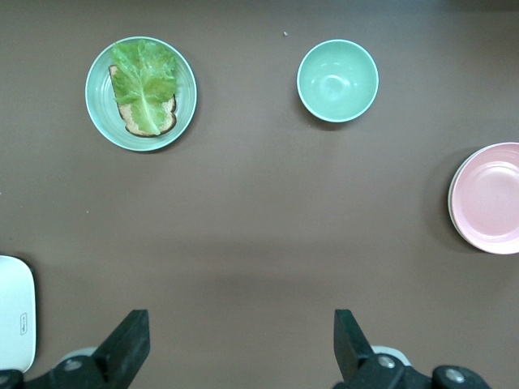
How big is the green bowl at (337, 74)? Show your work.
Physical size ≈ 13.6 cm
Opposite edges: (337, 40), (337, 121)
Size in pixels = 121 − 40 = 81 px
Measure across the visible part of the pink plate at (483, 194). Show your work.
Physical size ≈ 18.0 cm
Opposite edges: (483, 148), (483, 250)
Size in pixels = 250 − 148 = 102 px
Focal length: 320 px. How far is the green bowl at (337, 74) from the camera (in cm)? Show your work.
Depth = focal length × physical size ÷ size in pixels = 320 × 13.6 ÷ 81 = 53.7 cm
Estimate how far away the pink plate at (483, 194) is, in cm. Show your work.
Depth = focal length × physical size ÷ size in pixels = 320 × 18.0 ÷ 102 = 56.5 cm
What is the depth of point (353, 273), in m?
0.59
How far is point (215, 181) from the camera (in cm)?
58.4
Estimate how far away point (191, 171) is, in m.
0.58
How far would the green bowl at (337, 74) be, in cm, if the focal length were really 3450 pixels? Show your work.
Depth = focal length × physical size ÷ size in pixels = 3450 × 13.6 ÷ 81 = 579.3 cm
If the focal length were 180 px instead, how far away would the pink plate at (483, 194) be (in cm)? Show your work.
Depth = focal length × physical size ÷ size in pixels = 180 × 18.0 ÷ 102 = 31.8 cm
